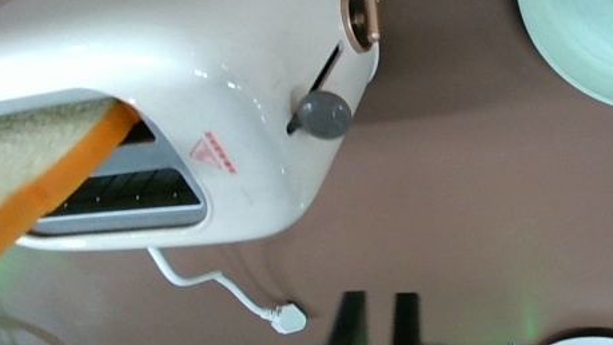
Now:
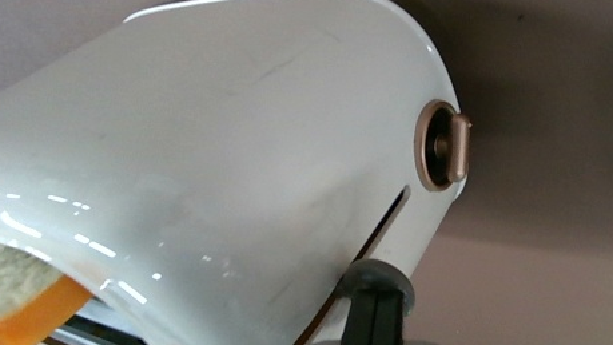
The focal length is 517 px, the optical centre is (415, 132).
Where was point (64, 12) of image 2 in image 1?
out of view
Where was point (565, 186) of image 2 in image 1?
[451, 53]
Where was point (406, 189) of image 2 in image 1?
[340, 44]
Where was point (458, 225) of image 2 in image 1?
[376, 108]
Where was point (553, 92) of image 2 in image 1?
out of view
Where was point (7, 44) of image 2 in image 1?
out of view
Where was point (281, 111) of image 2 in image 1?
out of view
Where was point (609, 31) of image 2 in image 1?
out of view
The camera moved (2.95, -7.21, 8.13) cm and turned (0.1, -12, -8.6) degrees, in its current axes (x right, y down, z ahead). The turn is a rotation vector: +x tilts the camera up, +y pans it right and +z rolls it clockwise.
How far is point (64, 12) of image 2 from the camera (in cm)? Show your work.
Same point in image 1: out of view, so can't triangulate
Depth ~ 36.4 cm
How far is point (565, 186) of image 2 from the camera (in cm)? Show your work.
Same point in image 1: (451, 53)
Lens distortion: small
Without the rotation = (451, 53) rotated by (-0.1, 12, 8.6) degrees = (575, 66)
Disparity in y = 66 - 186 = -120 px
Pixels from centre = 66 - 132 = -66 px
Depth = (focal length * move down - pixels from centre * move ahead) / disparity = (517 * (-7.21) - (-66) * 8.13) / (-120) = (-3727.57 - (-536.58)) / (-120) = -3190.99 / (-120) = 26.6 cm
